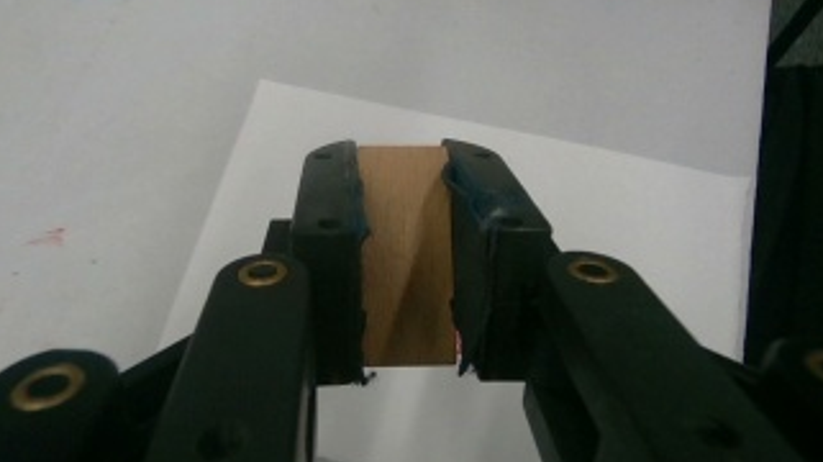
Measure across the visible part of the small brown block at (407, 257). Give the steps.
Actual size ≈ 4.2 cm
Edge pixels: (405, 146), (410, 364)
Size in the image = √((410 − 405)² + (364 − 146)²) = 218 px
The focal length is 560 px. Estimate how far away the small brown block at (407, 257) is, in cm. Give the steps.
Depth = focal length × actual size / size in the image = 560 × 4.2 / 218 = 10.8 cm
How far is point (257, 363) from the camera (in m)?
0.062
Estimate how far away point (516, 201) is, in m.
0.090
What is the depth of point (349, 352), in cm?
8.7
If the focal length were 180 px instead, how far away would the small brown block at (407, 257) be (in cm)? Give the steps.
Depth = focal length × actual size / size in the image = 180 × 4.2 / 218 = 3.5 cm
